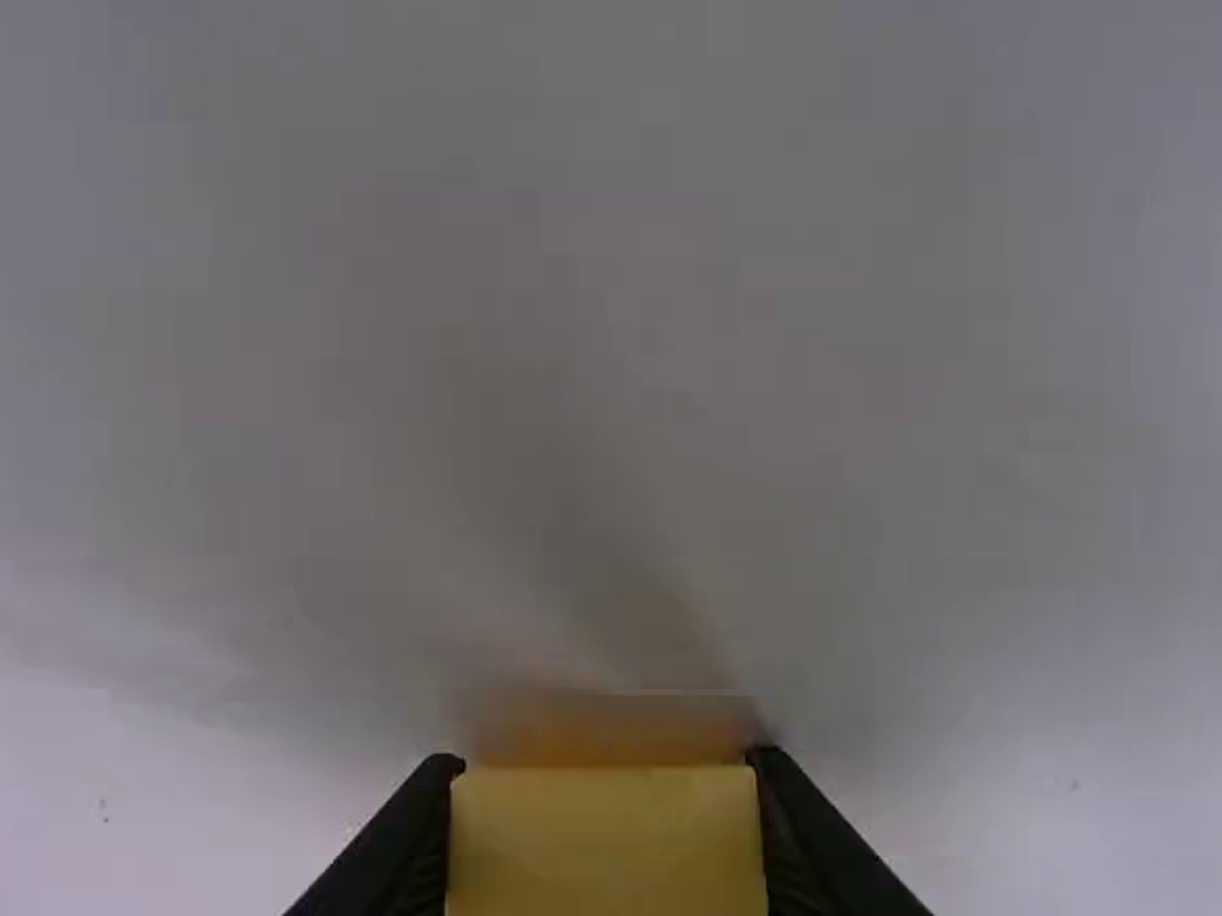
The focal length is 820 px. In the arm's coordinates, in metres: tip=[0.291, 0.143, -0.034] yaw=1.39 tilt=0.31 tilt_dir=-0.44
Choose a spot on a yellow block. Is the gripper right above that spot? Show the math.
Yellow block: at (608, 887)
Going straight down, the gripper lands at: (620, 749)
Gap right in the image ≈ 0.000 m
Gap up in the image ≈ 0.007 m, ignoring height (the point only appears below the landing spot because of the viewpoint)
Image right, in the arm's axes = (cos(yaw), sin(yaw)) = (cos(1.39), sin(1.39)) = (0.180, 0.984)
Image up, in the arm's axes = (-sin(yaw), cos(yaw)) = (-0.984, 0.180)
Move = gap right × image right + gap up × image up = 0.000 × (0.180, 0.984) + 0.007 × (-0.984, 0.180) = (-0.007, 0.001) m
Goal = tip + move = (0.291, 0.143) + (-0.007, 0.001) = (0.284, 0.144) m
Length of the move = √((-0.007)² + 0.001²) = 0.007 m
Lined up (within 0.02 m)? 0.007 < 0.02, so yes
